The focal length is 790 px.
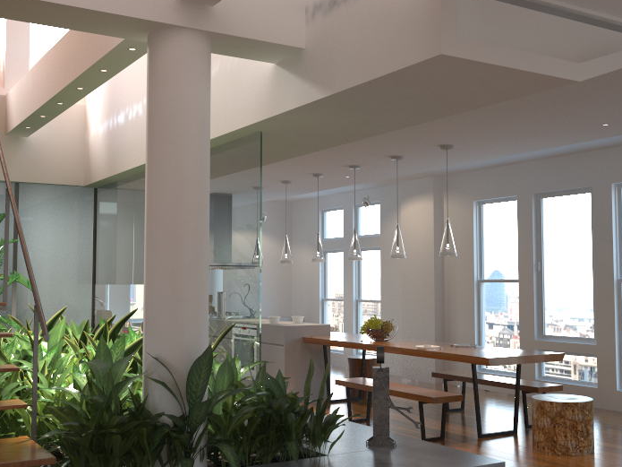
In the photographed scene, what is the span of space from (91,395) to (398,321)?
7705 millimetres

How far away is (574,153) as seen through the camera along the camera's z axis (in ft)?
28.4

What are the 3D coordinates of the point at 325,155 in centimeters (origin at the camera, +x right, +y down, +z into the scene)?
(14, -75, 765)

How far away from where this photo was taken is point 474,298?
9.92 meters

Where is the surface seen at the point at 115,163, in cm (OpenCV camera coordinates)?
(-176, -63, 713)

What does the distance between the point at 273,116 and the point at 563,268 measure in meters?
5.28

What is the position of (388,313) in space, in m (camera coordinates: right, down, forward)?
(1.12, 1.14, 11.40)

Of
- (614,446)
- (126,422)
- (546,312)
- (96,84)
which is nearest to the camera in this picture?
(126,422)

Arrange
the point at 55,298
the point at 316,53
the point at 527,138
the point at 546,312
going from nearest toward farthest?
the point at 316,53 < the point at 527,138 < the point at 55,298 < the point at 546,312

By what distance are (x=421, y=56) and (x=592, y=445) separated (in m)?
3.87

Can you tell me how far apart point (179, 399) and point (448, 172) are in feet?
22.5

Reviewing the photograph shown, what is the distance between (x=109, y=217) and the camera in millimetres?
7693

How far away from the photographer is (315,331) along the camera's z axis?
8902mm

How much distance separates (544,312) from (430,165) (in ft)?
7.45

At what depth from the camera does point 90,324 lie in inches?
316

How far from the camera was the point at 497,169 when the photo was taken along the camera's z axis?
966 centimetres

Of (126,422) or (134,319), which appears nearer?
(126,422)

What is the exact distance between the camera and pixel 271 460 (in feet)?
14.1

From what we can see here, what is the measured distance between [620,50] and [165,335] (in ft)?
9.20

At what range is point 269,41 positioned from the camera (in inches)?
166

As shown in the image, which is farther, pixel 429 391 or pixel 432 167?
pixel 432 167

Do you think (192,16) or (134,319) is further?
(134,319)

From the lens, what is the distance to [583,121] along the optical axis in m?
6.04
